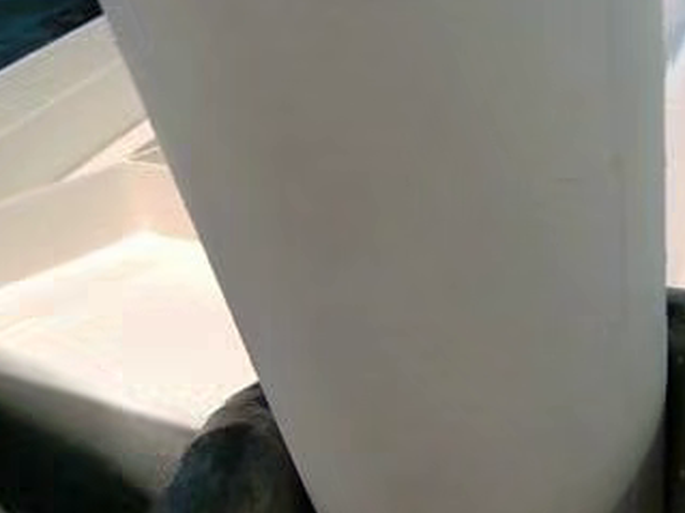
- viewer distance to the spot at pixel (333, 305): 6.0 centimetres
- distance camera to the spot at pixel (456, 398): 6.2 centimetres
- the spot at pixel (314, 481) → the spot at pixel (456, 398) length: 1.6 centimetres
- distance between the spot at pixel (576, 327) and the spot at pixel (333, 305): 1.8 centimetres
- the spot at pixel (559, 400) distance to camera: 6.4 centimetres
- the spot at pixel (576, 327) distance from viewpoint: 6.2 centimetres
